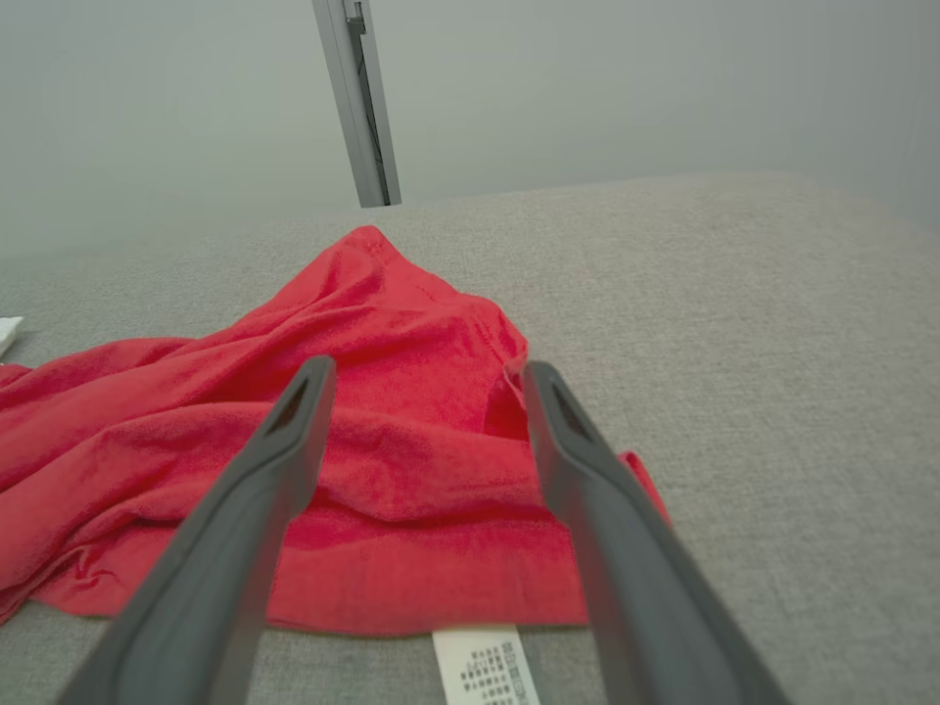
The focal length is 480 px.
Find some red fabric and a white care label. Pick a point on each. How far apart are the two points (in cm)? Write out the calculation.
Red fabric: at (17, 500), depth ≈ 16.7 cm
White care label: at (487, 677), depth ≈ 13.3 cm
Offset across the image ≈ 17.0 cm
Depth offset = 16.7 − 13.3 = 3.4 cm
Distance = √(offset across the image² + depth offset²) = √(17.0² + 3.4²) = 17.3 cm
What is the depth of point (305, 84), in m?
0.611
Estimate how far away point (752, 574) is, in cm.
14.6
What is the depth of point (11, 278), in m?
0.396
